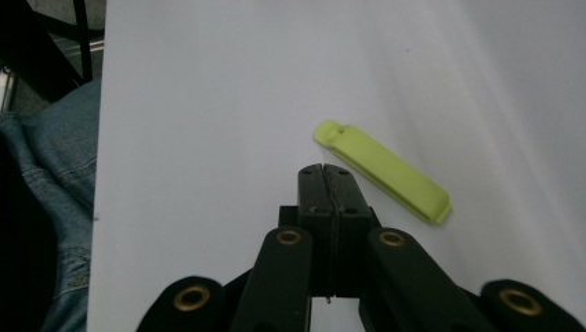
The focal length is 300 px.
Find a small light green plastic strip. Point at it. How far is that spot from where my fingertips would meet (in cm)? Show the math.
Where the fingertips would meet: pixel (316, 183), depth ≈ 11.2 cm
Small light green plastic strip: pixel (401, 181), depth ≈ 12.5 cm
Ahead = object depth − fingertip depth = 12.5 − 11.2 = 1.3 cm
Right of the fingertips ≈ 3.7 cm
Down from the fingertips ≈ 0.0 cm
Straight-line distance = √(ahead² + right² + down²) = √(1.3² + 3.7² + 0.0²) = 3.9 cm
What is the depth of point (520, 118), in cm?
14.4
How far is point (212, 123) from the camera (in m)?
0.157
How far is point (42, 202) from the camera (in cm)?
23.4
